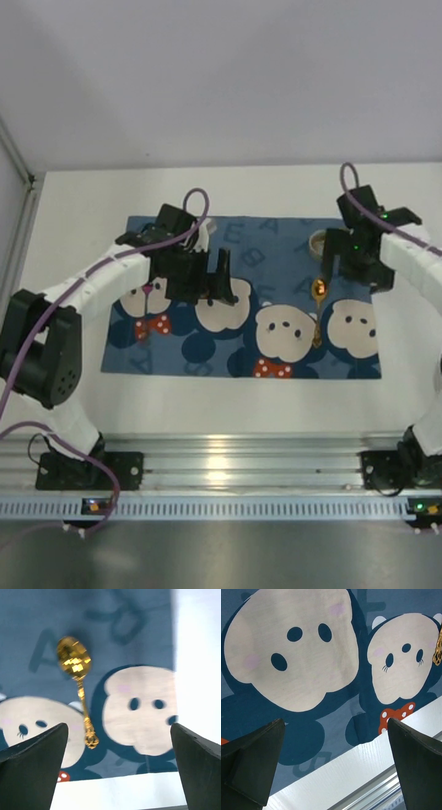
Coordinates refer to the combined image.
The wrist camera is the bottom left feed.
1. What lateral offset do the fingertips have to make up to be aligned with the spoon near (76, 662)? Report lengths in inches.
2 inches to the left
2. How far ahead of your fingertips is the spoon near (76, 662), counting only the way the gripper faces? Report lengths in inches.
3 inches
